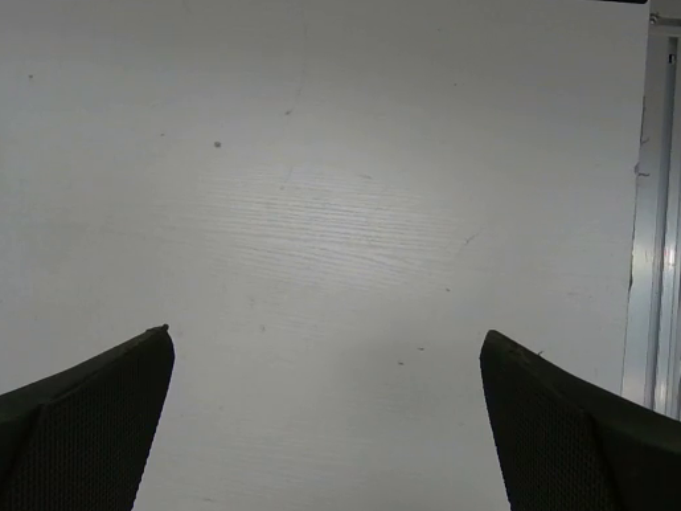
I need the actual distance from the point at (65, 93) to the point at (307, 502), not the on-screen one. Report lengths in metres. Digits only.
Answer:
0.456
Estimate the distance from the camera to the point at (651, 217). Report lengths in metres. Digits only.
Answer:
0.465
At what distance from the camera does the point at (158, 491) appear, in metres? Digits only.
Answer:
0.452
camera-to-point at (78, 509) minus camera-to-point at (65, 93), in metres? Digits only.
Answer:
-0.427
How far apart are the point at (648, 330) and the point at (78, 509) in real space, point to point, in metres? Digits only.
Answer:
0.483
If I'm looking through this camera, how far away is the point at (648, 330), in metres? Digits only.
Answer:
0.453
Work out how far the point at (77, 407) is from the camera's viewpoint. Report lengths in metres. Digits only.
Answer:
0.097
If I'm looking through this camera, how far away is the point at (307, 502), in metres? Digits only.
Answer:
0.440
